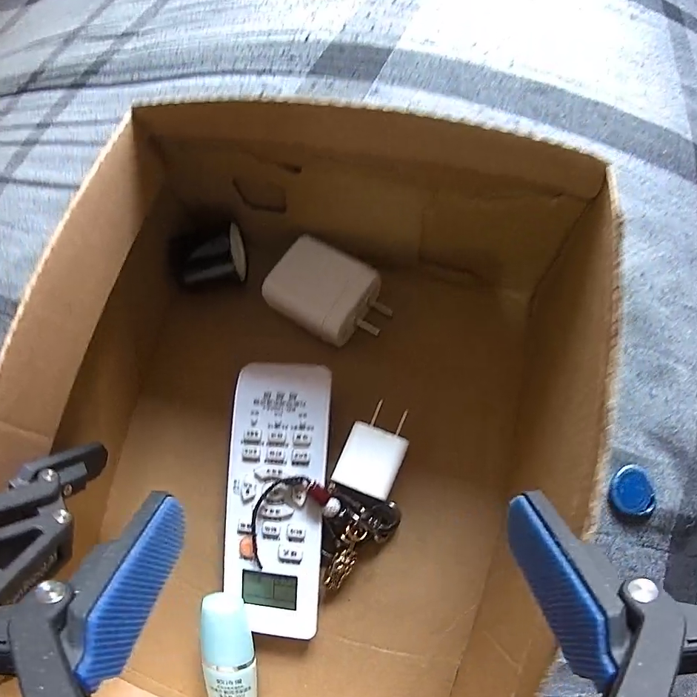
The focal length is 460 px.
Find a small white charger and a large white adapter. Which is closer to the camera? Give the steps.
Small white charger: at (372, 461), depth ≈ 20.2 cm
Large white adapter: at (324, 298), depth ≈ 22.8 cm
Comparison: 20.2 < 22.8
Answer: small white charger
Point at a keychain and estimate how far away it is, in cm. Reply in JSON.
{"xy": [350, 527], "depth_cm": 20.1}
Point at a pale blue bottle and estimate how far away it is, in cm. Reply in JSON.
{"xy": [228, 669], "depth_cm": 17.1}
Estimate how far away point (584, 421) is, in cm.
13.3
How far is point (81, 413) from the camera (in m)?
0.199
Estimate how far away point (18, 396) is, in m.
0.150
